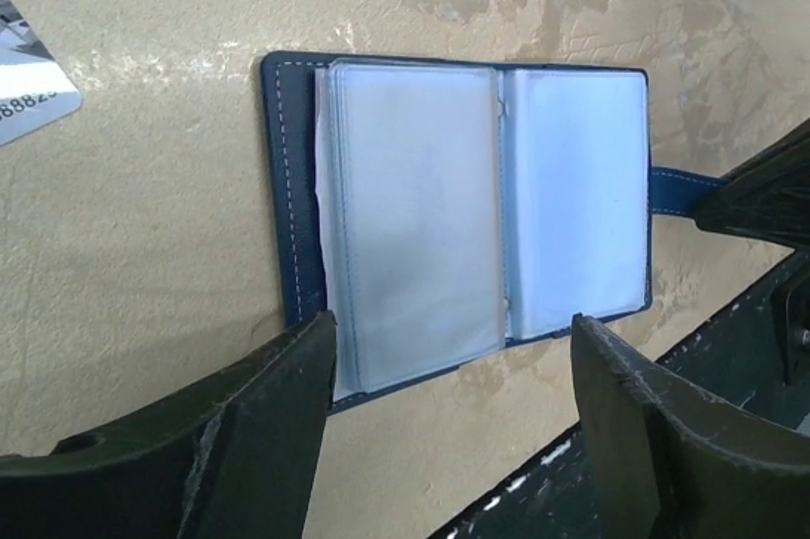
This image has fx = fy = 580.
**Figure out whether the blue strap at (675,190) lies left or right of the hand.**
That's right.

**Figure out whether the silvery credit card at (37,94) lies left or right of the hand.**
That's left.

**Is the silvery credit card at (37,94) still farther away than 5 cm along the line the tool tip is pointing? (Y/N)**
N.

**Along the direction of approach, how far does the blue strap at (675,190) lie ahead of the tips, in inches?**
It's 4.0 in.

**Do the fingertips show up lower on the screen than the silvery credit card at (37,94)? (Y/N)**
Y.

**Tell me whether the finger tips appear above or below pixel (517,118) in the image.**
In the image, the finger tips are below pixel (517,118).

